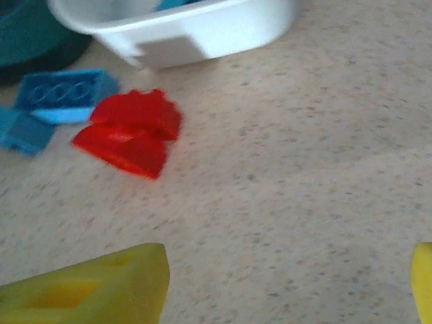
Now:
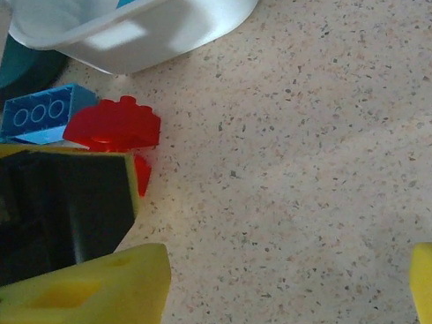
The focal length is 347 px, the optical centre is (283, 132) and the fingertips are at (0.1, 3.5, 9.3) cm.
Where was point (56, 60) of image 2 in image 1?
[81, 44]
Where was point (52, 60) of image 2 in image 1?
[78, 43]
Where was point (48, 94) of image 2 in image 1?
[71, 76]
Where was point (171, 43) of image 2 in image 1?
[205, 48]
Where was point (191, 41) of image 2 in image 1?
[224, 48]
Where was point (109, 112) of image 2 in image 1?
[138, 102]
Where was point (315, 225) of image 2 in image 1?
[324, 234]
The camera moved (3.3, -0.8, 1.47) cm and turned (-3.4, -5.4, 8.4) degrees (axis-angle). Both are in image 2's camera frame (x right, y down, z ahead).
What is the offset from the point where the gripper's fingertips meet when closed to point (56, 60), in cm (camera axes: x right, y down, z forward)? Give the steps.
Match in image 1: (81, 44)
Lens distortion: small
Corrected for the turn = (81, 44) rotated by (3.4, 5.4, -8.4) degrees = (109, 54)
Parallax in x = 109 - 56 = 53 px
Pixels from centre = 109 - 283 = -174 px
Depth = (focal length · move right - pixels from centre · move ahead) / parallax = (347 · 3.3 - (-174) · 1.47) / 53 = (1145.1 - (-255.78)) / 53 = 1400.88 / 53 = 26.4 cm
Right of the camera ≈ -17.5 cm
Down from the camera ≈ -5.6 cm
From the fingertips = (right, down, depth) - fingertips = (-17.5, -5.6, 26.4) - (0.1, 3.5, 9.3) = (-17.6, -9.1, 17.1) cm
Between the fingers? no
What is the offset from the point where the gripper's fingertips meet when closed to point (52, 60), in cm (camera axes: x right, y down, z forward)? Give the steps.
Match in image 1: (78, 43)
Lens distortion: small
Corrected for the turn = (78, 43) rotated by (3.4, 5.4, -8.4) degrees = (106, 54)
Parallax in x = 106 - 52 = 54 px
Pixels from centre = 106 - 283 = -177 px
Depth = (focal length · move right - pixels from centre · move ahead) / parallax = (347 · 3.3 - (-177) · 1.47) / 54 = (1145.1 - (-260.19)) / 54 = 1405.29 / 54 = 26.0 cm
Right of the camera ≈ -17.5 cm
Down from the camera ≈ -5.5 cm
From the fingertips = (right, down, depth) - fingertips = (-17.5, -5.5, 26.0) - (0.1, 3.5, 9.3) = (-17.6, -9.0, 16.7) cm
Between the fingers? no
